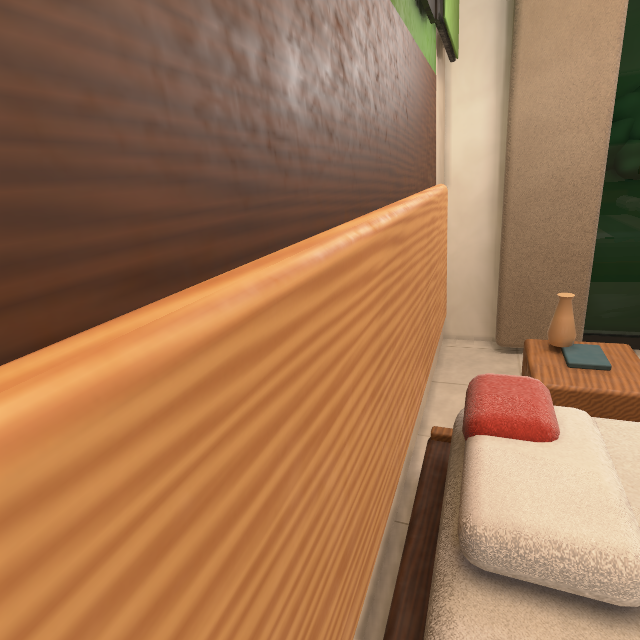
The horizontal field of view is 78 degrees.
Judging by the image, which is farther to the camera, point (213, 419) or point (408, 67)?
point (408, 67)

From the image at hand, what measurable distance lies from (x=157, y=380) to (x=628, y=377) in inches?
76.70

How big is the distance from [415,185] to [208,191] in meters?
1.096

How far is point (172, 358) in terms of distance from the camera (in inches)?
7.10

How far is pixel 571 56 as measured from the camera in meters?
2.194

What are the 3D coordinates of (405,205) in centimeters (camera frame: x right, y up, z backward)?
(15.5, 20.8, -71.1)

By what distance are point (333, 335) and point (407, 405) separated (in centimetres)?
45.4

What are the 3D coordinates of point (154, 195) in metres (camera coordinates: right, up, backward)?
(-0.121, 0.091, -0.286)

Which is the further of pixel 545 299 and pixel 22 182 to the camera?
pixel 545 299

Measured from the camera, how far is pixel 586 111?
225.2 cm

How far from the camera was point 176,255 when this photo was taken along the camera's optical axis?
309mm

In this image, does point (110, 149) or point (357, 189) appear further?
point (357, 189)

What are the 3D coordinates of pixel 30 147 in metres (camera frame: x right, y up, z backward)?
(-0.153, 0.091, -0.208)

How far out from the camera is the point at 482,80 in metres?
2.587

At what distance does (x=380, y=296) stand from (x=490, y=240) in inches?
106.54

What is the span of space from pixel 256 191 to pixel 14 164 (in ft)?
0.772

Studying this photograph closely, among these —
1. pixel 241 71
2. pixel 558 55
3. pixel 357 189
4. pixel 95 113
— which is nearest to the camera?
pixel 95 113

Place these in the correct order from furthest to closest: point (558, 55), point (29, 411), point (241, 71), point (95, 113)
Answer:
point (558, 55) > point (241, 71) > point (95, 113) > point (29, 411)

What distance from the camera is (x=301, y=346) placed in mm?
306

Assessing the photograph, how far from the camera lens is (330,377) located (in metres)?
0.367

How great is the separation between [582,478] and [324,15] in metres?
1.065

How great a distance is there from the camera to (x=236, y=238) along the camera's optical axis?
0.382 m

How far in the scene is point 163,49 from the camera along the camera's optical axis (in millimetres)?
288
